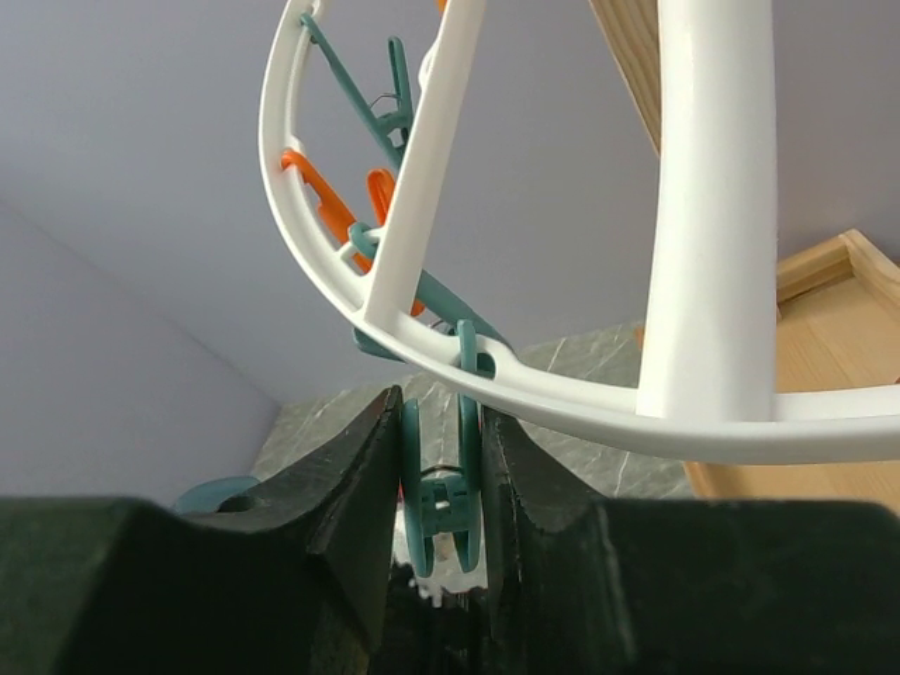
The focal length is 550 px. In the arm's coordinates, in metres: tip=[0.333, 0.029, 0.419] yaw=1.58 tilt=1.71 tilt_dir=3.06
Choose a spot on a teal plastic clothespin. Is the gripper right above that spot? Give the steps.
Teal plastic clothespin: at (443, 492)
Spot straight below the gripper: (441, 402)
Error right in the picture ≈ -0.001 m
Error up in the picture ≈ -0.025 m
Picture right, in the arm's axes = (cos(yaw), sin(yaw)) = (cos(1.58), sin(1.58)) = (-0.009, 1.000)
Picture up, in the arm's axes = (-sin(yaw), cos(yaw)) = (-1.000, -0.009)
Move = error right · picture right + error up · picture up = -0.001 · (-0.009, 1.000) + (-0.025) · (-1.000, -0.009) = (0.025, -0.001) m
Goal = tip + move = (0.333, 0.029) + (0.025, -0.001) = (0.358, 0.028) m
Distance to move = √(0.025² + (-0.001)²) = 0.025 m
Lined up (within 0.02 m)? 0.025 ≥ 0.02, so no
